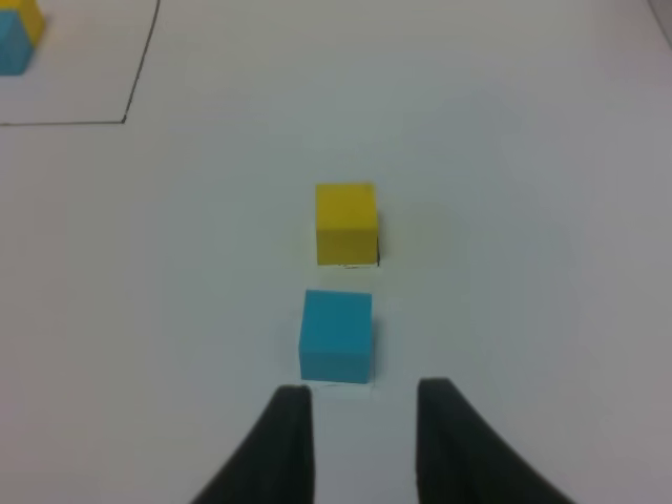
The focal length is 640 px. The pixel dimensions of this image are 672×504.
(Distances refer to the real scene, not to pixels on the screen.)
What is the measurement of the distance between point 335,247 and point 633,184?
24.6cm

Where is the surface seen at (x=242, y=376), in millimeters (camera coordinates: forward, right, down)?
(394, -59, 76)

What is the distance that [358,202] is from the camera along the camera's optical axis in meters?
0.429

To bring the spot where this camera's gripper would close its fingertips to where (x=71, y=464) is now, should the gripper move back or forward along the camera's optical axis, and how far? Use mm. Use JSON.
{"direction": "back", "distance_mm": 31}

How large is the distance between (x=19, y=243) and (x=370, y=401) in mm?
274

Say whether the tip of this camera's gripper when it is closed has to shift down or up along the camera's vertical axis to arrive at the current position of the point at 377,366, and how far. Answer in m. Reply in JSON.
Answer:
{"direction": "down", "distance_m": 0.041}

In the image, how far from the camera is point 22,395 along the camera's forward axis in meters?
0.385

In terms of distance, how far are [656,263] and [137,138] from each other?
40.8 cm

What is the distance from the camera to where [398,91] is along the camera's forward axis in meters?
0.569

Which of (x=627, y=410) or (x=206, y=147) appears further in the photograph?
(x=206, y=147)

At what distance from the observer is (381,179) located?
19.77 inches

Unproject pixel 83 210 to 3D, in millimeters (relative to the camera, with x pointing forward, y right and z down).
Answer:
(478, -189, -31)

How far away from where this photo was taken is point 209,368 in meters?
0.398

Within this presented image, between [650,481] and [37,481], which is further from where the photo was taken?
[37,481]

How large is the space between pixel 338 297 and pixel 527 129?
25.8 centimetres

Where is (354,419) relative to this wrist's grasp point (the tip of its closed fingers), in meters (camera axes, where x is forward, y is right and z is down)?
(0.257, 0.007, 0.068)

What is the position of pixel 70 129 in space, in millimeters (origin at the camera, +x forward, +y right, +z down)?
(534, -221, -102)

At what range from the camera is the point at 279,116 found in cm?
54.7

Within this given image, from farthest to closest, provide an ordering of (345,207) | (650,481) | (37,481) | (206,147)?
(206,147) → (345,207) → (37,481) → (650,481)

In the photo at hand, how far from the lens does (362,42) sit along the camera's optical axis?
0.615 metres

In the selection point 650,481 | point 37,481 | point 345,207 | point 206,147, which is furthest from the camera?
point 206,147

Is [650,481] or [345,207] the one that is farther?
[345,207]

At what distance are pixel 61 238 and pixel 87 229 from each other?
0.019 m

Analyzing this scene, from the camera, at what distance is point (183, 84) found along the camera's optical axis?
1.879 feet

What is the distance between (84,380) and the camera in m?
0.392

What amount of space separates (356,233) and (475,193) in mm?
123

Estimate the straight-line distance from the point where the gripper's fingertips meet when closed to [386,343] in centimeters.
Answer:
29.2
